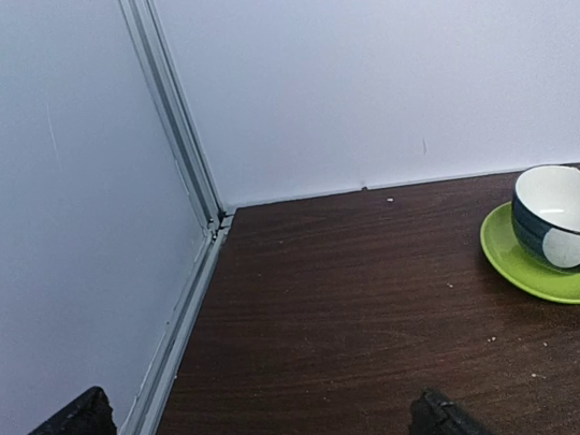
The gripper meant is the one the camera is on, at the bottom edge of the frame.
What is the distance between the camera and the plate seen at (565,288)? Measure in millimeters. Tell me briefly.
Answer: 225 millimeters.
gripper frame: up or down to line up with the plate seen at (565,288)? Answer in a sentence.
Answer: Shift down.
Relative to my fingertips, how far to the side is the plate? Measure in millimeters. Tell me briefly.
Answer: Estimate: 256 millimeters to the right.
